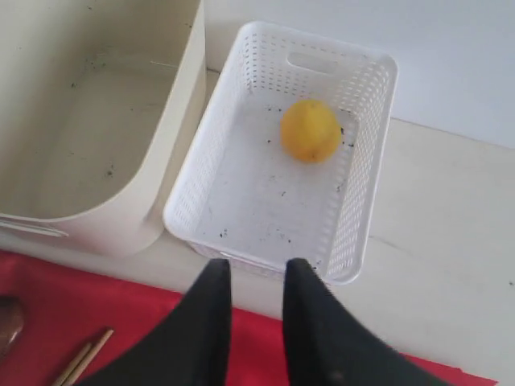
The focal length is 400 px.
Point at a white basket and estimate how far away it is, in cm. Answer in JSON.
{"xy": [247, 204], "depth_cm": 38.0}
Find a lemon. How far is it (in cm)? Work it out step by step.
Pixel: (310, 126)
Endpoints: (311, 100), (311, 162)
Apparent size = 162 − 100 = 62 px
True size ≈ 5.8 cm
Depth = focal length × true size ÷ apparent size = 400 × 5.8 ÷ 62 = 37.4 cm
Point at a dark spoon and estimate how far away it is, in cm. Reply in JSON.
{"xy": [11, 315], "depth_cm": 32.5}
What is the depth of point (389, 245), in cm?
37.2
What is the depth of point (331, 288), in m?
0.35
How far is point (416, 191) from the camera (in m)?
0.40
